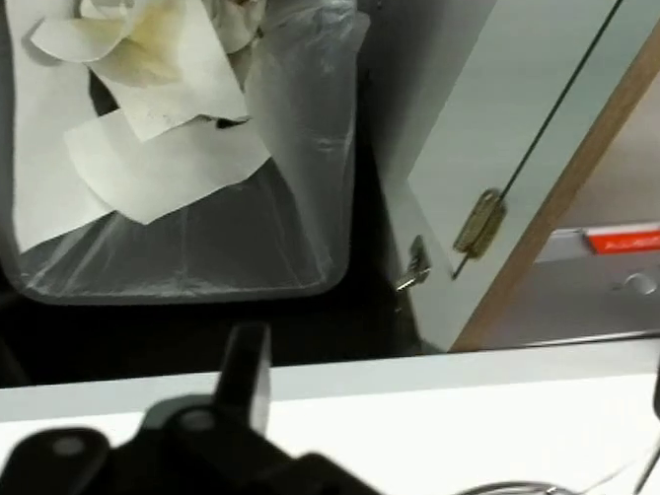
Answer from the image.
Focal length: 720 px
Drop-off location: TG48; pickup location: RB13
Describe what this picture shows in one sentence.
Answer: A dark gripper reaches over a white surface towards a bin lined with a clear plastic bag and holding crumpled white paper, next to an open cabinet door with metal hinge parts.
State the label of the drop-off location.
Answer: The drop-off location is TG48.
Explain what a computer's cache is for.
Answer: A cache keeps frequently used data close at hand so the computer can get to it faster.
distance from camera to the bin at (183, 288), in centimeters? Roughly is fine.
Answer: 83cm
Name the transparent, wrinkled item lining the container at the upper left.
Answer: A plastic bin bag
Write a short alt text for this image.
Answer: Gripper above a lined waste bin
